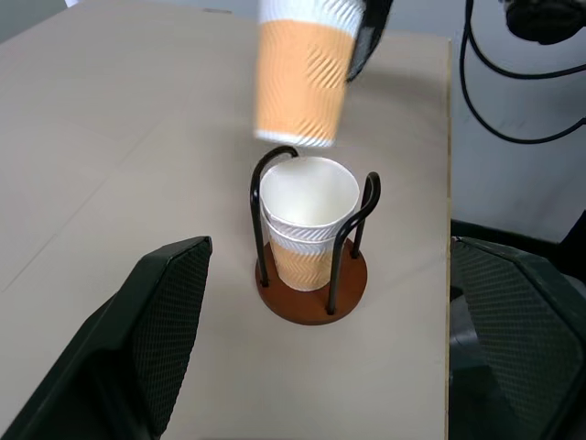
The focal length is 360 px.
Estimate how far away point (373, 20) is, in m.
0.236
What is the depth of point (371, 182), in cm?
24.7
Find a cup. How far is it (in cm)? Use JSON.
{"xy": [308, 36], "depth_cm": 21.0}
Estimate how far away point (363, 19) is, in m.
0.230
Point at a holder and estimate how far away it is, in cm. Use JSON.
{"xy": [326, 304], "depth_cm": 31.0}
